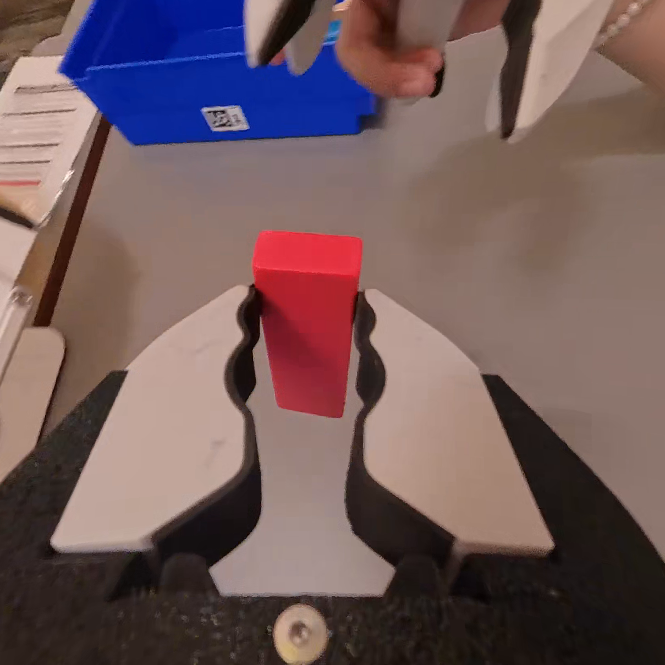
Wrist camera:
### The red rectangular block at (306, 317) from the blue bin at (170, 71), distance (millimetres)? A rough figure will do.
Looks like 367 millimetres.

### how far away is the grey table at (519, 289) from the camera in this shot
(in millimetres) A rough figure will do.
Roughly 354 millimetres.

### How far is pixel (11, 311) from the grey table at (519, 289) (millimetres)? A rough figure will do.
I get 370 millimetres.

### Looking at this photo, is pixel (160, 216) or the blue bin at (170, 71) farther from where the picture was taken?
The farther one is pixel (160, 216).

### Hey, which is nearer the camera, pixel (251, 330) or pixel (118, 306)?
Pixel (251, 330) is nearer.

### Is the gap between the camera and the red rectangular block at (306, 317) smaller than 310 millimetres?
Yes

